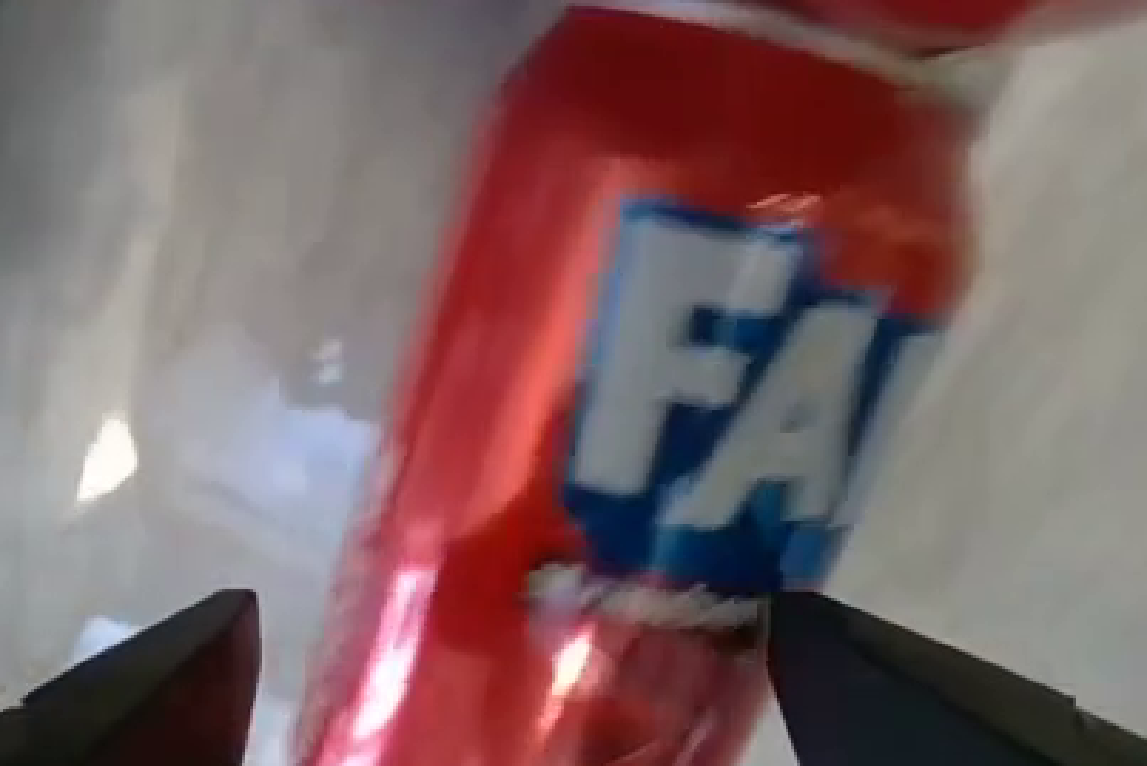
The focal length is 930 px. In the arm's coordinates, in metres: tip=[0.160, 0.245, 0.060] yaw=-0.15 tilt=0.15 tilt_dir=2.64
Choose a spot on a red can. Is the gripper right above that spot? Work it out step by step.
Red can: at (701, 283)
Where the gripper would land: (530, 637)
Gap right in the image ≈ 0.015 m
Gap up in the image ≈ 0.044 m
Image right, in the arm's axes = (cos(yaw), sin(yaw)) = (cos(-0.15), sin(-0.15)) = (0.989, -0.149)
Image up, in the arm's axes = (-sin(yaw), cos(yaw)) = (0.149, 0.989)
Move = gap right · image right + gap up · image up = 0.015 · (0.989, -0.149) + 0.044 · (0.149, 0.989) = (0.021, 0.041) m
Goal = tip + move = (0.160, 0.245) + (0.021, 0.041) = (0.181, 0.286) m
Distance to move = √(0.021² + 0.041²) = 0.046 m
Lined up (within 0.02 m)? 0.046 ≥ 0.02, so no
